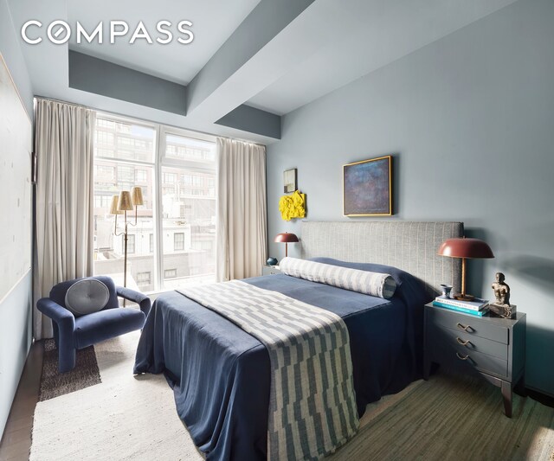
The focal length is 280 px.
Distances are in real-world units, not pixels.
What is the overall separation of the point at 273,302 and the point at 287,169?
2550 mm

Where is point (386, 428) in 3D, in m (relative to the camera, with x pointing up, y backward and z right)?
(-1.22, -1.75, 0.68)

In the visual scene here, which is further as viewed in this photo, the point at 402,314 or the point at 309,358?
the point at 402,314

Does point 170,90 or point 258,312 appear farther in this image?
point 170,90

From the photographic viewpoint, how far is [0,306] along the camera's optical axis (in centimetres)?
160

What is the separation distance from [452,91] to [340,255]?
6.31ft

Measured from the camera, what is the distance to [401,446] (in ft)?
5.29

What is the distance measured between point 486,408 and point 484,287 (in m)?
0.90

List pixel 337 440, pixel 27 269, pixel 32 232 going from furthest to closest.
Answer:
pixel 32 232
pixel 27 269
pixel 337 440

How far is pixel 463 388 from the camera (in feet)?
7.14

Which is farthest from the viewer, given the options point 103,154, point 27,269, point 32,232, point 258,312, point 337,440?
point 103,154

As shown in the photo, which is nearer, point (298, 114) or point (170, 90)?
point (170, 90)

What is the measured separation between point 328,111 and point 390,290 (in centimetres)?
241

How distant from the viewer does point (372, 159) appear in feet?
10.2

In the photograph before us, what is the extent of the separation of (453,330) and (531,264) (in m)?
0.75

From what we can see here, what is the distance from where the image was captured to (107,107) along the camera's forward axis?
329cm

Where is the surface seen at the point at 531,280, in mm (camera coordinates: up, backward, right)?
(-372, -2105, 1884)

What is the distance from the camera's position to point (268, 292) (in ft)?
8.43

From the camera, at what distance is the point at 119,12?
2322 millimetres

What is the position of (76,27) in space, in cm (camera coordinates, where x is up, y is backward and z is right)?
(178, -248, -175)

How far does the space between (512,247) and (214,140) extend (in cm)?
383

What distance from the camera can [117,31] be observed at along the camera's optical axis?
2537 mm

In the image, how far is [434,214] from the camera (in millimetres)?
2646
